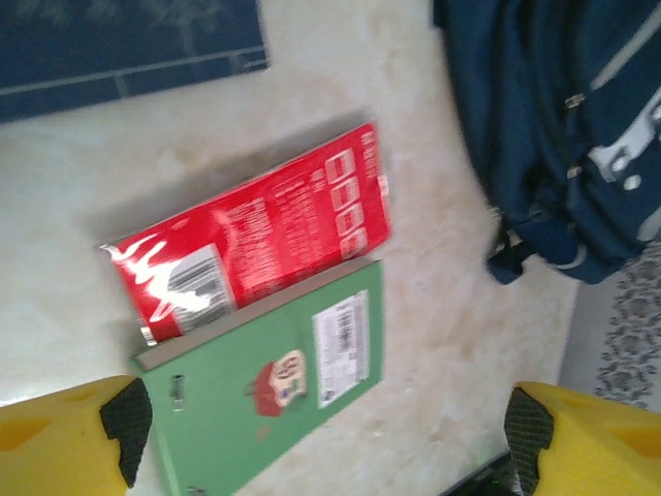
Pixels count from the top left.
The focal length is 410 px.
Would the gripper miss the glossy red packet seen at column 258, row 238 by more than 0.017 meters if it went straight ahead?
yes
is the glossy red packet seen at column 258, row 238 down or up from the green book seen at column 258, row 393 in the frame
up
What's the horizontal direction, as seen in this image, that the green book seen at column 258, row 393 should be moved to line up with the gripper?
right
